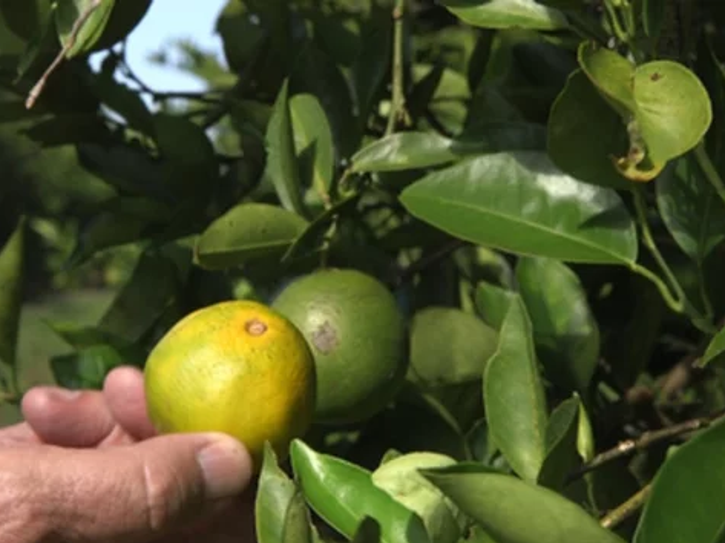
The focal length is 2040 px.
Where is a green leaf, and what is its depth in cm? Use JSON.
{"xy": [526, 210], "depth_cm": 74.1}
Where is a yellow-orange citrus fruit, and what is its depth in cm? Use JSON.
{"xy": [233, 376], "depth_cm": 78.4}
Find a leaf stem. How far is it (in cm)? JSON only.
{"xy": [644, 444], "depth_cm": 71.6}
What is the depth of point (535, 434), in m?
0.68
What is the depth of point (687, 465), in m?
0.59
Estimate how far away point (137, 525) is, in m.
0.80
